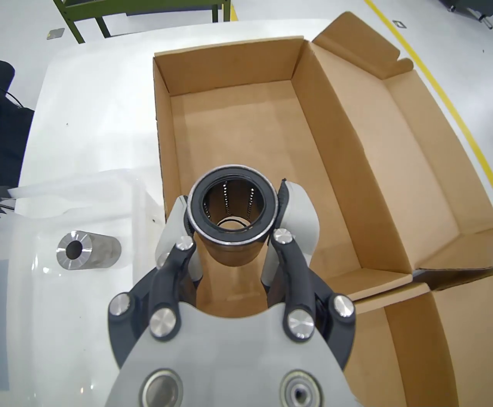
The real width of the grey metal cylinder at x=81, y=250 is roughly 3.6 centimeters.
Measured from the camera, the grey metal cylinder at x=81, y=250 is 17.6 centimeters away.
